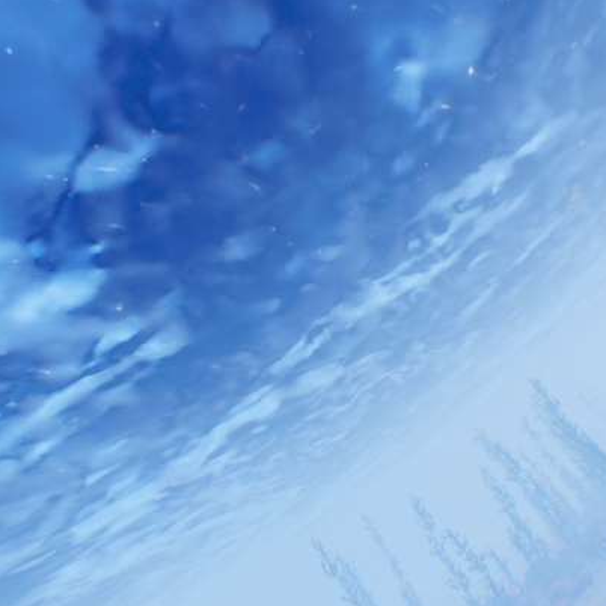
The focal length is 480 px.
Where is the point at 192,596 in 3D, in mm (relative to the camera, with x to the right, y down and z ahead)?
(-11162, 30032, 49926)

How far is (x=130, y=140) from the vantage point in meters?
7.35

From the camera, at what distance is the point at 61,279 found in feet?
28.6

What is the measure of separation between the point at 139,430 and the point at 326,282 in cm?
716

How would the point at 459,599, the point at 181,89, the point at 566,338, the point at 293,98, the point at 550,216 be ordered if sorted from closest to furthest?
the point at 181,89, the point at 293,98, the point at 550,216, the point at 459,599, the point at 566,338

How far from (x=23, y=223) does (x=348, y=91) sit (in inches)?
229

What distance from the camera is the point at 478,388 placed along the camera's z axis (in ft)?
157

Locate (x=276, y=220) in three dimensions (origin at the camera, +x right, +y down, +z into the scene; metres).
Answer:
(-0.54, -1.78, 10.55)

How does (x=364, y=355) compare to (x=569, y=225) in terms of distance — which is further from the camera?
(x=569, y=225)

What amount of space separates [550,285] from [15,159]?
30.5 metres

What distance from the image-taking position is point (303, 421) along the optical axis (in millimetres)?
23379

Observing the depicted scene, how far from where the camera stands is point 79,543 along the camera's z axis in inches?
771

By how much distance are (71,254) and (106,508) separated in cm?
1340

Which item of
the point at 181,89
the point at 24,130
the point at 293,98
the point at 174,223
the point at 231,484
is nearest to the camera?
the point at 24,130

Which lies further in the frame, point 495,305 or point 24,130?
point 495,305

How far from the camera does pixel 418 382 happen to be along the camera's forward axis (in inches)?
1202

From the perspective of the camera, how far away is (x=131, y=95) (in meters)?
6.84

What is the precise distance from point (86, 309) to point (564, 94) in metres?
13.1

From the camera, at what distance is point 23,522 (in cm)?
1541

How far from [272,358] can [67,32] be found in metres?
11.3

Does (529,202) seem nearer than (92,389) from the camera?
No

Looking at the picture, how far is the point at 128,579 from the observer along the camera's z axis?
2898 centimetres

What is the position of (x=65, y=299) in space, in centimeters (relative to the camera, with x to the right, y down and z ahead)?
(-430, -6, 912)
